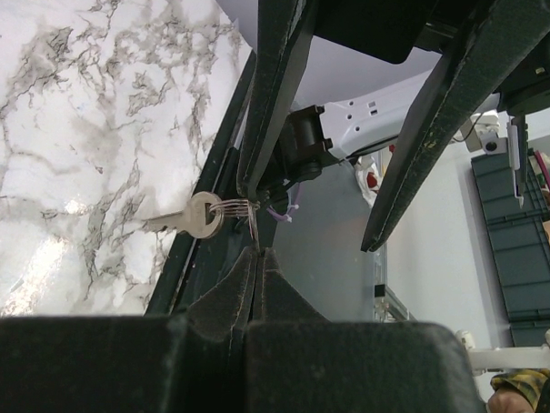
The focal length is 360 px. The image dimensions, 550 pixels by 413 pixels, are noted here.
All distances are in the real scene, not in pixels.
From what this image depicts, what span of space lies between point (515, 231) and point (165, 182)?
2367 mm

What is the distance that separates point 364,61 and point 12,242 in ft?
2.147

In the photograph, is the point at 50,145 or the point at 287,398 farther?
the point at 50,145

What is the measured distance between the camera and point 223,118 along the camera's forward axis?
542 millimetres

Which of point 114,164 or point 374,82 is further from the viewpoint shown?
point 374,82

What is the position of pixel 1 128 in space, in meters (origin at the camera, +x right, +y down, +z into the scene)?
(-0.227, -0.064, 0.293)

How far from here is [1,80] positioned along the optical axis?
30.3 centimetres

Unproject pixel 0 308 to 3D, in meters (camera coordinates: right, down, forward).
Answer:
(-0.204, 0.076, 0.261)

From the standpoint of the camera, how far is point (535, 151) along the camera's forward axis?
2.467m

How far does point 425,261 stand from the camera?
234.4 centimetres

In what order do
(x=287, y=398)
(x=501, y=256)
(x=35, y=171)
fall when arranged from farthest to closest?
(x=501, y=256)
(x=35, y=171)
(x=287, y=398)

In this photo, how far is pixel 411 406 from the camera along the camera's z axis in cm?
2.9

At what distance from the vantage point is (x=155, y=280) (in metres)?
0.375

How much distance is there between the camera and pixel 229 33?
620mm

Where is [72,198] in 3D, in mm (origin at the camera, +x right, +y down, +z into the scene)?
(-186, -7, 325)

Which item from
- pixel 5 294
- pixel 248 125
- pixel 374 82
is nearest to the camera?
pixel 248 125

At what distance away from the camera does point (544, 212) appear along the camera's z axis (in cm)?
213.3

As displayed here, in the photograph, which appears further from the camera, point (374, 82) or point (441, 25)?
point (374, 82)

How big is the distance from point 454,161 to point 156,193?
276.7 centimetres

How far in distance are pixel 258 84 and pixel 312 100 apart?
716 millimetres

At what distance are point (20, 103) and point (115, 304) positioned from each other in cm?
19.8

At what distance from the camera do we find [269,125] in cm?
11.1

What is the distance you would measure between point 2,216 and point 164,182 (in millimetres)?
168
